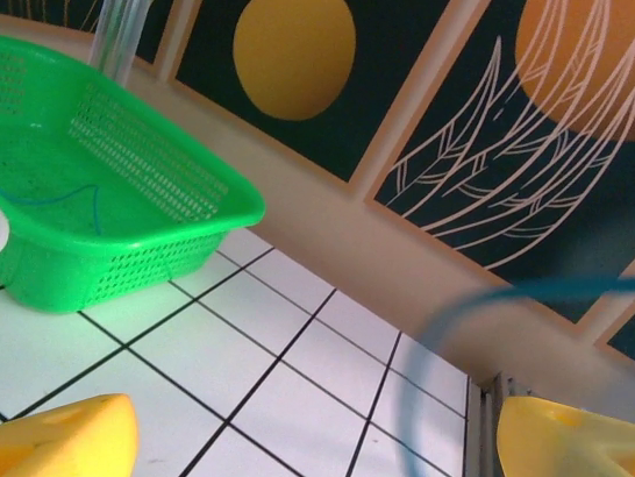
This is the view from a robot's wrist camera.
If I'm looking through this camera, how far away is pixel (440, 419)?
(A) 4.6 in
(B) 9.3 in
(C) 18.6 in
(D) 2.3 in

(C)

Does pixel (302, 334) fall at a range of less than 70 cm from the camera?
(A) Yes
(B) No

(A)

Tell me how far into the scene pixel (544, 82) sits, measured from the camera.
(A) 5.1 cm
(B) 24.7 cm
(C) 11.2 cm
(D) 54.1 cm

(D)

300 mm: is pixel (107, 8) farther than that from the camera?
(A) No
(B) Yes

(B)

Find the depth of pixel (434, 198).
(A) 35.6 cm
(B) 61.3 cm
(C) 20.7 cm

(B)

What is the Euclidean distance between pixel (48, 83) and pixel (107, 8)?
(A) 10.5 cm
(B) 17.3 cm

(B)

